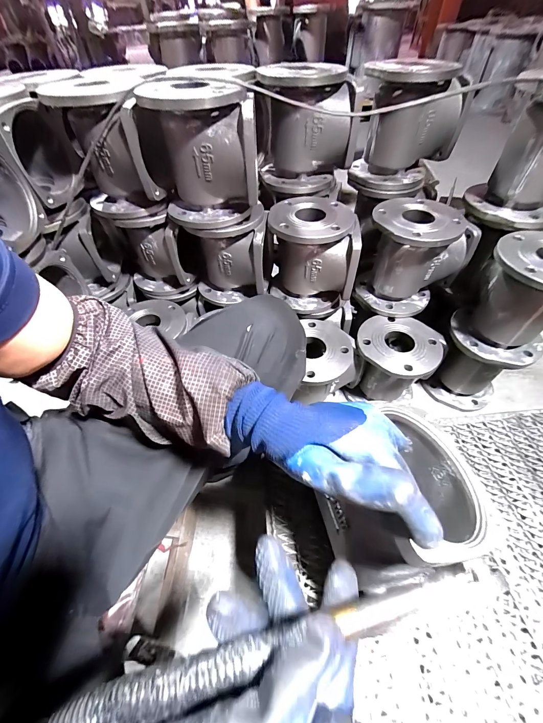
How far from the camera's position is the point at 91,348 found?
256mm

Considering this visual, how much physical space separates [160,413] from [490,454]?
529 mm

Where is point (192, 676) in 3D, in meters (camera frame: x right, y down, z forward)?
(-0.042, 0.166, 0.154)

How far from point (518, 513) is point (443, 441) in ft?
0.757

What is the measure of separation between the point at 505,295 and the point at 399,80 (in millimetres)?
415

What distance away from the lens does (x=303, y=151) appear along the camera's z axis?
2.113 feet

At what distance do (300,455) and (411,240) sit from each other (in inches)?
20.34

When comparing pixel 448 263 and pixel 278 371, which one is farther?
pixel 448 263

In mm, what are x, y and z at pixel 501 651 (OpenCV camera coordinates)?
(271, 343, 344)

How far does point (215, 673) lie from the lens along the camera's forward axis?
155 mm

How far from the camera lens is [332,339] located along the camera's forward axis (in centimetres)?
64.7

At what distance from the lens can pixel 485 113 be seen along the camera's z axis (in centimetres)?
188.0

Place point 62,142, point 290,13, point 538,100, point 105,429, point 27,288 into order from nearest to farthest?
1. point 27,288
2. point 105,429
3. point 538,100
4. point 62,142
5. point 290,13

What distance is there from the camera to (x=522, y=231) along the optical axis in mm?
529

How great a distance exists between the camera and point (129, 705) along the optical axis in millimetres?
147

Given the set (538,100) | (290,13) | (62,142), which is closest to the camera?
(538,100)

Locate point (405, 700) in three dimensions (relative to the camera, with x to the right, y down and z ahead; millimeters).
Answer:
(148, 374, 322)

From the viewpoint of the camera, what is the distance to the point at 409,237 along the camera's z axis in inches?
21.61

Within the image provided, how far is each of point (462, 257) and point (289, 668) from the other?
72.2 centimetres

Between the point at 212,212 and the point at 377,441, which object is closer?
the point at 377,441

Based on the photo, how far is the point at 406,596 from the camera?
180mm

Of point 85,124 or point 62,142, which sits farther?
point 62,142

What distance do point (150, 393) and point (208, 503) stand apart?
465 millimetres
